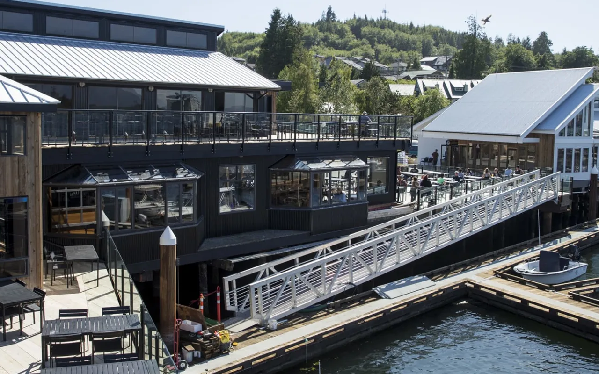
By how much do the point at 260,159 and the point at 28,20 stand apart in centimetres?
1033

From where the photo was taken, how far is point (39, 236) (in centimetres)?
1374

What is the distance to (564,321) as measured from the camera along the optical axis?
20414mm

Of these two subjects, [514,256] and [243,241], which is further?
[514,256]

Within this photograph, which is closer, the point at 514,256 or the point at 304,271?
the point at 304,271

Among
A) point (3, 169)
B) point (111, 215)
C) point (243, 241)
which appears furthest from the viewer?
point (243, 241)

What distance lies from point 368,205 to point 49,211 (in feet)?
43.1

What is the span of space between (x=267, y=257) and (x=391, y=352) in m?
5.32

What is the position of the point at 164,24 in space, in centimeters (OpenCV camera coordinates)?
(-583, -699, 2583)

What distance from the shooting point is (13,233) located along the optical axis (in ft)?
44.1

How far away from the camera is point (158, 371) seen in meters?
9.09

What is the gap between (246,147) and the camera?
20733 mm

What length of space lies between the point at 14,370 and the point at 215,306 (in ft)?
32.6

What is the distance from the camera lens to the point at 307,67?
62.5 m

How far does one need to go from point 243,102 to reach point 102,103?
21.1 ft

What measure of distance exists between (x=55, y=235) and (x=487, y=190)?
67.7ft

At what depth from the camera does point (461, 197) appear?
2626 cm

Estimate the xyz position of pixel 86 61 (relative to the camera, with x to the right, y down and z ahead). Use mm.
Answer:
(-7579, -4465, 21263)

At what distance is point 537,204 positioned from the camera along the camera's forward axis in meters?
31.7

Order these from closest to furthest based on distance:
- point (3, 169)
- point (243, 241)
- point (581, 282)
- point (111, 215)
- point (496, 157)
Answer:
1. point (3, 169)
2. point (111, 215)
3. point (243, 241)
4. point (581, 282)
5. point (496, 157)

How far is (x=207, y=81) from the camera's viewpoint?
2326cm

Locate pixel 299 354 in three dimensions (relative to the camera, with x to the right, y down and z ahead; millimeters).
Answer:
(-21, 4525, 16922)

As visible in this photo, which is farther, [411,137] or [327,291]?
[411,137]
